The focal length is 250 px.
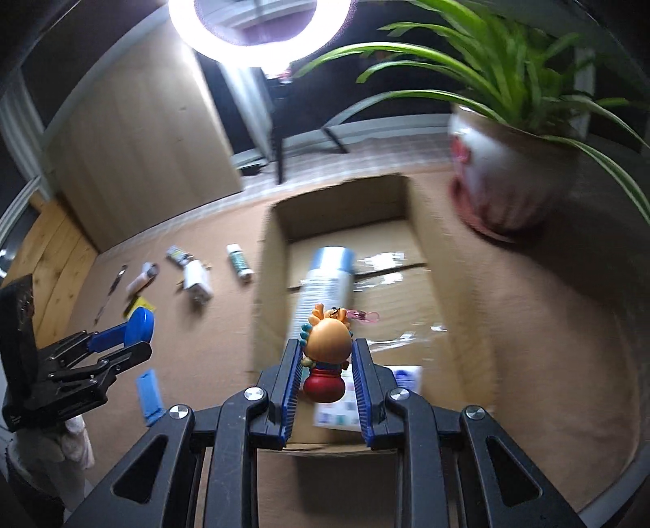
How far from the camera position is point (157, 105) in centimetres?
30.3

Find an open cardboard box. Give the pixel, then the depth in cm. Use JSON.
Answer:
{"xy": [268, 259], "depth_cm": 25.3}

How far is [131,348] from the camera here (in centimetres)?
17.4

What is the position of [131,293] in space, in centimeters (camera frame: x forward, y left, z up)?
(36.1, 36.1, -2.2)

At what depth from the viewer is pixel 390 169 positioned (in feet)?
1.254

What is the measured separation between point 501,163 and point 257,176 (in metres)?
0.446

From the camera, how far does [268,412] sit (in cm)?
7.3

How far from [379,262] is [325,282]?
0.072 meters

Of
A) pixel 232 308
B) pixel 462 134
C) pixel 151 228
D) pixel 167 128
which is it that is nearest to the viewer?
pixel 462 134

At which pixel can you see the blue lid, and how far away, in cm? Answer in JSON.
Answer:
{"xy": [140, 325], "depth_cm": 19.7}

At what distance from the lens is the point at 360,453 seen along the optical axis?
12.5cm

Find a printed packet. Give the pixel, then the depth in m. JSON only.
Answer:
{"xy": [337, 410], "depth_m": 0.169}

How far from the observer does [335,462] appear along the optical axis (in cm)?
17.4

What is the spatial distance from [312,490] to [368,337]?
15.5cm

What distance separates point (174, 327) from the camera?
301 mm

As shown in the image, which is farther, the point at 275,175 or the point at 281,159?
the point at 275,175

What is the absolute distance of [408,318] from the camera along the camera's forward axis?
22.9 cm

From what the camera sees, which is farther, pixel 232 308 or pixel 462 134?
pixel 232 308

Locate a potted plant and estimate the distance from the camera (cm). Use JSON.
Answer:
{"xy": [499, 174], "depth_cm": 17.7}

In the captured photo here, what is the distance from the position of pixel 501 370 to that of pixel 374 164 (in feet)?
1.219

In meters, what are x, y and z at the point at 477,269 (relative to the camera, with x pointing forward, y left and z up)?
(0.240, -0.166, 0.013)
